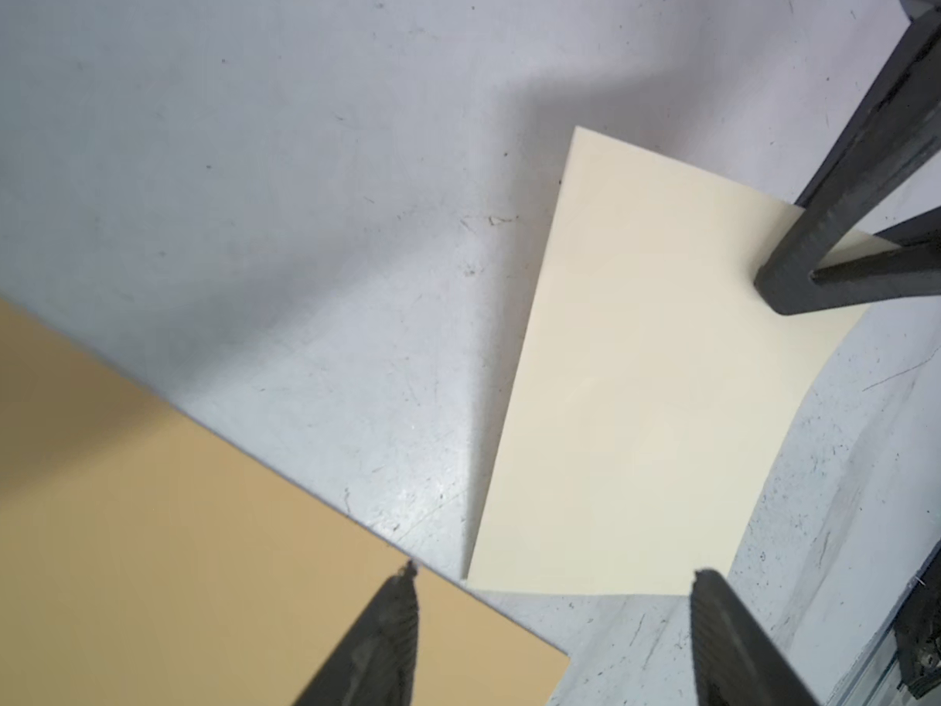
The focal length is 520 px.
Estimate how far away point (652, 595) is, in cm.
22.7
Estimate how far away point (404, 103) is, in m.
0.143
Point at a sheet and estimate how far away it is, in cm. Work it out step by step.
Location: (663, 372)
Opposite edges: (627, 593), (728, 180)
Span in the image = √((728 − 627)² + (593 − 180)²) = 425 px
Actual span ≈ 15.0 cm
Depth = focal length × actual span / span in the image = 520 × 15.0 / 425 = 18.4 cm
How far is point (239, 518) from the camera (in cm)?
13.4
